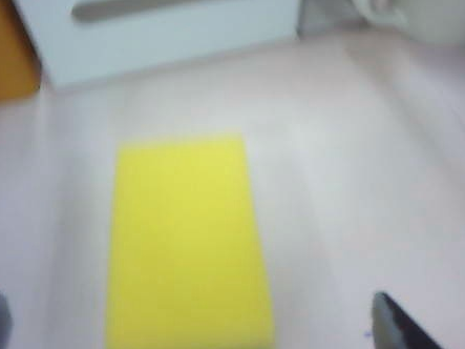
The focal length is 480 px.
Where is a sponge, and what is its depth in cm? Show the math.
Position in the image: (188, 288)
Endpoints: (111, 248), (260, 248)
Size in the image = 260 − 111 = 149 px
Physical size ≈ 6.6 cm
Depth = focal length × physical size ÷ size in the image = 480 × 6.6 ÷ 149 = 21.3 cm
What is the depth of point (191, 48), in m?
0.323
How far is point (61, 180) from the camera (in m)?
0.271
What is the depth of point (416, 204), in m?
0.261
